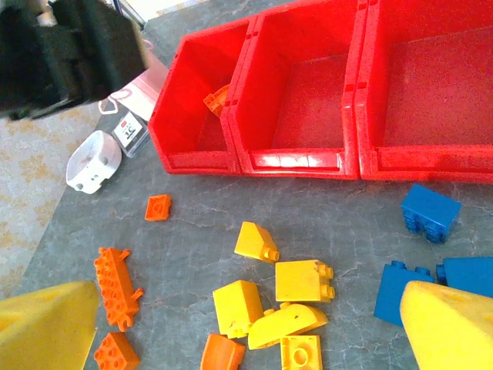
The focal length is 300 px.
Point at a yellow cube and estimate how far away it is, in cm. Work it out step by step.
Location: (302, 280)
Endpoints: (276, 280), (329, 280)
Size in the image = 329 - 276 = 53 px
Physical size ≈ 4.5 cm
Distance from the camera = focal length · physical size / size in the image = 300 · 4.5 / 53 = 25.5 cm
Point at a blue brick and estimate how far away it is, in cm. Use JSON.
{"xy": [430, 212], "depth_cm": 20.4}
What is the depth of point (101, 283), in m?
0.384
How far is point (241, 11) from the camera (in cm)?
49.9
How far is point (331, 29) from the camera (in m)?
0.324
